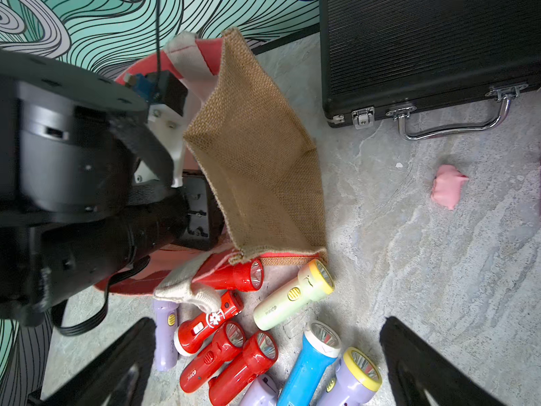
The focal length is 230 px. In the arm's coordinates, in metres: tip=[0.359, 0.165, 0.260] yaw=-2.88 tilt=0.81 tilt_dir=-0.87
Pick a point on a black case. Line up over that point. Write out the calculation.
Black case: at (420, 54)
Spot straight below the gripper: (337, 285)
Error right in the image: about 0.124 m
Error up in the image: about 0.259 m
Image right, in the arm's axes = (cos(yaw), sin(yaw)) = (cos(-2.88), sin(-2.88)) = (-0.966, -0.259)
Image up, in the arm's axes = (-sin(yaw), cos(yaw)) = (0.259, -0.966)
Move = error right * image right + error up * image up = 0.124 * (-0.966, -0.259) + 0.259 * (0.259, -0.966) = (-0.053, -0.282) m
New position = tip + move = (0.359, 0.165) + (-0.053, -0.282) = (0.306, -0.117) m
Length of the move = sqrt((-0.053)^2 + (-0.282)^2) = 0.287 m
Lined up before moving (within 0.02 m)? 0.287 >= 0.02, so no
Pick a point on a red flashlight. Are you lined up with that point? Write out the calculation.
Red flashlight: at (258, 357)
Spot straight below the gripper: (337, 285)
Error right in the image: about -0.107 m
Error up in the image: about -0.090 m
Image right, in the arm's axes = (cos(yaw), sin(yaw)) = (cos(-2.88), sin(-2.88)) = (-0.966, -0.259)
Image up, in the arm's axes = (-sin(yaw), cos(yaw)) = (0.259, -0.966)
Move = error right * image right + error up * image up = -0.107 * (-0.966, -0.259) + (-0.090) * (0.259, -0.966) = (0.080, 0.115) m
New position = tip + move = (0.359, 0.165) + (0.080, 0.115) = (0.439, 0.280) m
Length of the move = sqrt(0.080^2 + 0.115^2) = 0.140 m
Lined up (within 0.02 m)? 0.140 >= 0.02, so no
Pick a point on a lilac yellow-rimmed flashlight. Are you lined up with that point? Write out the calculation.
Lilac yellow-rimmed flashlight: at (355, 385)
Spot straight below the gripper: (337, 285)
Error right in the image: about 0.016 m
Error up in the image: about -0.099 m
Image right, in the arm's axes = (cos(yaw), sin(yaw)) = (cos(-2.88), sin(-2.88)) = (-0.966, -0.259)
Image up, in the arm's axes = (-sin(yaw), cos(yaw)) = (0.259, -0.966)
Move = error right * image right + error up * image up = 0.016 * (-0.966, -0.259) + (-0.099) * (0.259, -0.966) = (-0.041, 0.091) m
New position = tip + move = (0.359, 0.165) + (-0.041, 0.091) = (0.318, 0.256) m
Length of the move = sqrt((-0.041)^2 + 0.091^2) = 0.100 m
Lined up (within 0.02 m)? 0.100 >= 0.02, so no
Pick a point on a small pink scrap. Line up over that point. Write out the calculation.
Small pink scrap: at (450, 179)
Spot straight below the gripper: (337, 285)
Error right in the image: about 0.138 m
Error up in the image: about 0.116 m
Image right, in the arm's axes = (cos(yaw), sin(yaw)) = (cos(-2.88), sin(-2.88)) = (-0.966, -0.259)
Image up, in the arm's axes = (-sin(yaw), cos(yaw)) = (0.259, -0.966)
Move = error right * image right + error up * image up = 0.138 * (-0.966, -0.259) + 0.116 * (0.259, -0.966) = (-0.103, -0.148) m
New position = tip + move = (0.359, 0.165) + (-0.103, -0.148) = (0.256, 0.017) m
Length of the move = sqrt((-0.103)^2 + (-0.148)^2) = 0.180 m
Lined up before moving (within 0.02 m)? 0.180 >= 0.02, so no
